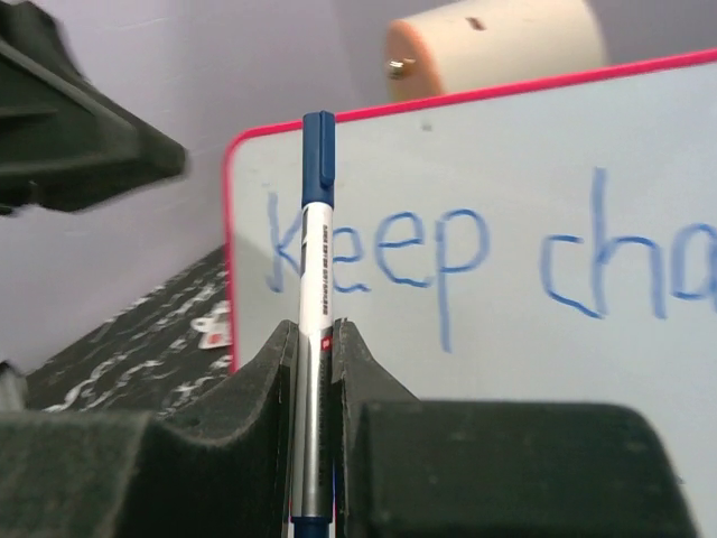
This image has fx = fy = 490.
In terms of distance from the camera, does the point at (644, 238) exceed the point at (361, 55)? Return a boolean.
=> False
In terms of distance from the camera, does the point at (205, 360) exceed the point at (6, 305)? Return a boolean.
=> False
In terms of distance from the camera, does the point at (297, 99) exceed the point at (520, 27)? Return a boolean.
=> True
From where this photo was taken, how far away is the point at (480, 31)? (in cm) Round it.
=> Roughly 47 centimetres from the viewpoint.
